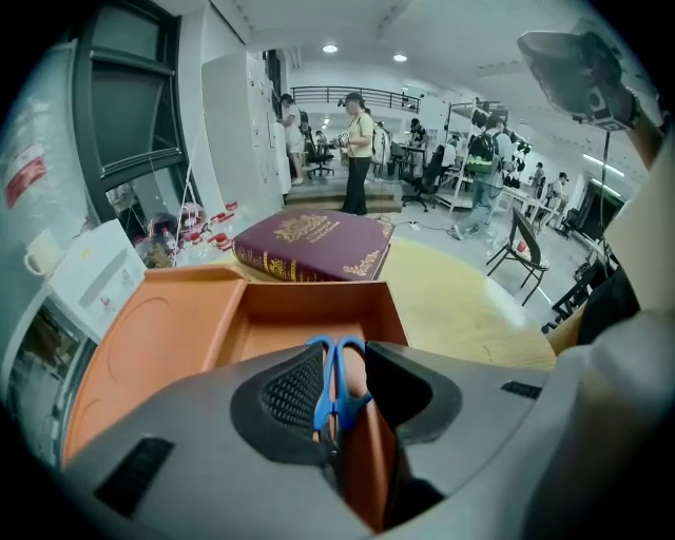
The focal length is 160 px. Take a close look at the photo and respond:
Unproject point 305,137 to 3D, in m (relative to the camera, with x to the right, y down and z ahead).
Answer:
(-0.598, -2.253, 2.277)

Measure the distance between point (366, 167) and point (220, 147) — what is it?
1401 mm

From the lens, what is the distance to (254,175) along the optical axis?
1.191m

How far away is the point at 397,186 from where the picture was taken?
270.1 centimetres

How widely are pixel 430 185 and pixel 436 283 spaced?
2.646m

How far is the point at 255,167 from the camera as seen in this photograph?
115.1cm

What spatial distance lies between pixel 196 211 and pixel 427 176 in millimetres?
2847

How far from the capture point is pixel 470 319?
0.155 m

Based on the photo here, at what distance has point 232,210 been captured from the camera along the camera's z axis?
47.42 inches

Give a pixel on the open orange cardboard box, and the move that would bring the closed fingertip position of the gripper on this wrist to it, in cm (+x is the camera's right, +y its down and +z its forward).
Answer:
[316,312], offset (-3.0, -1.0, 4.0)

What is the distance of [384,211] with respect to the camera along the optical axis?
223.4 cm

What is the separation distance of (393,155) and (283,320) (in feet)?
13.070

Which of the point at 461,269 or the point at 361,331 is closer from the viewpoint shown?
the point at 361,331

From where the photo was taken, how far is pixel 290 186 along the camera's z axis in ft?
7.833

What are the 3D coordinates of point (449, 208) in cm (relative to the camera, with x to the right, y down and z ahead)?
(201.6, -110.3, 250.8)

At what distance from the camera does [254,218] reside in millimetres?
1438

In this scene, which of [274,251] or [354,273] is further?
[274,251]

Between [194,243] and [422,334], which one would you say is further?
[194,243]
